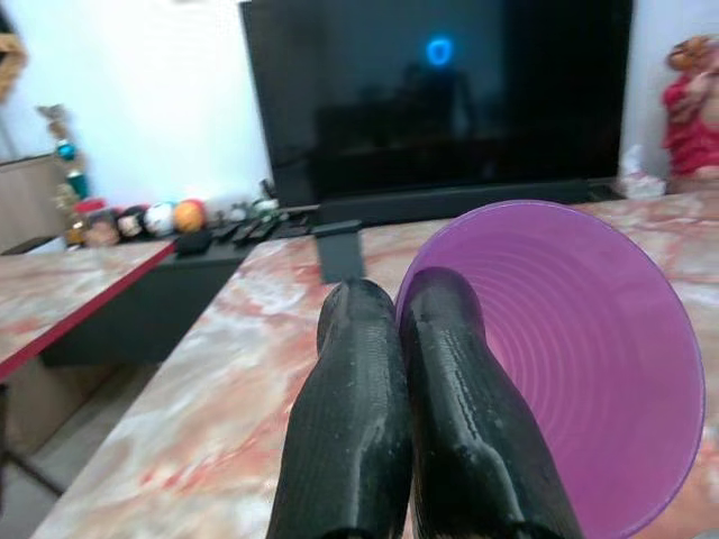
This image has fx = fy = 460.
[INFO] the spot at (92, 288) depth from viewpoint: 766 millimetres
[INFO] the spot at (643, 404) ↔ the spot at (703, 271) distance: 538 millimetres
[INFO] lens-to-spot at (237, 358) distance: 489 millimetres
